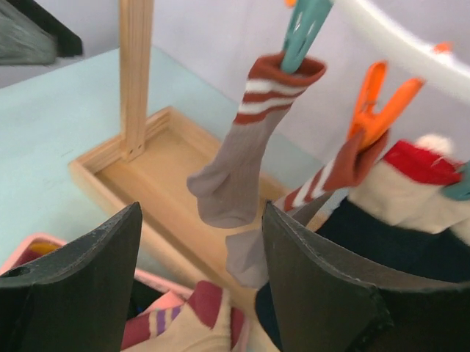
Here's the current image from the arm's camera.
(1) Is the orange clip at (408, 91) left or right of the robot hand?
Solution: Right!
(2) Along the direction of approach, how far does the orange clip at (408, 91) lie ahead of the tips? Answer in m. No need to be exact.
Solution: 0.06 m ahead.
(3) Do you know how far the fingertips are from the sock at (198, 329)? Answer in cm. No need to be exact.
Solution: Roughly 23 cm.
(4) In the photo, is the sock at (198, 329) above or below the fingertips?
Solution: In the photo, the sock at (198, 329) is below the fingertips.
